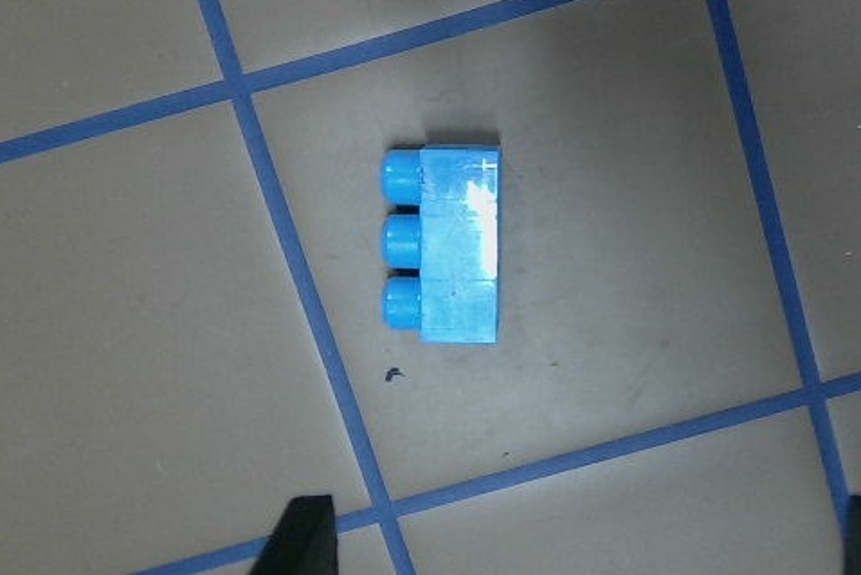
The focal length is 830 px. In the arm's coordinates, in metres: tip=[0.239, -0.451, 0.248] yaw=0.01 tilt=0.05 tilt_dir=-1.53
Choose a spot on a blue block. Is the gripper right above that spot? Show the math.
Blue block: pixel (447, 242)
Going straight down, the gripper lands at: (555, 245)
Gap right in the picture: about -0.051 m
Gap up in the picture: about 0.008 m
Picture right, in the arm's axes = (cos(yaw), sin(yaw)) = (cos(0.01), sin(0.01)) = (1.000, 0.010)
Picture up, in the arm's axes = (-sin(yaw), cos(yaw)) = (-0.010, 1.000)
Move = gap right * picture right + gap up * picture up = -0.051 * (1.000, 0.010) + 0.008 * (-0.010, 1.000) = (-0.051, 0.007) m
New position = tip + move = (0.239, -0.451) + (-0.051, 0.007) = (0.188, -0.444) m
Length of the move = sqrt((-0.051)^2 + 0.007^2) = 0.051 m
Lined up (within 0.02 m)? 0.051 >= 0.02, so no
